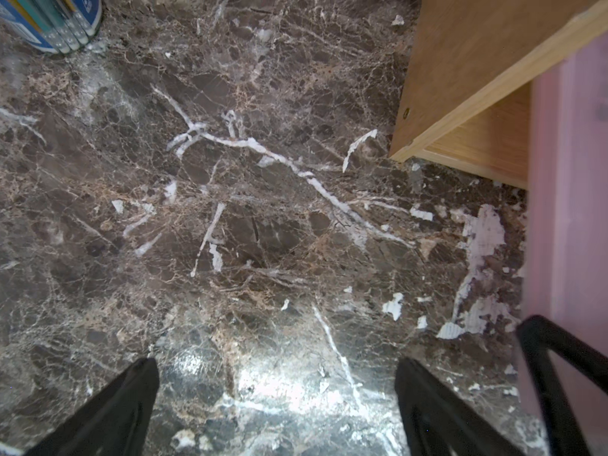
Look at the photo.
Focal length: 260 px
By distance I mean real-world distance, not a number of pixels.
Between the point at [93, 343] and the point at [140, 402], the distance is 13.2 cm.
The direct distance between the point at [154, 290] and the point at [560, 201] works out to 24.5 cm.
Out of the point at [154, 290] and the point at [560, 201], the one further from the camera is the point at [154, 290].
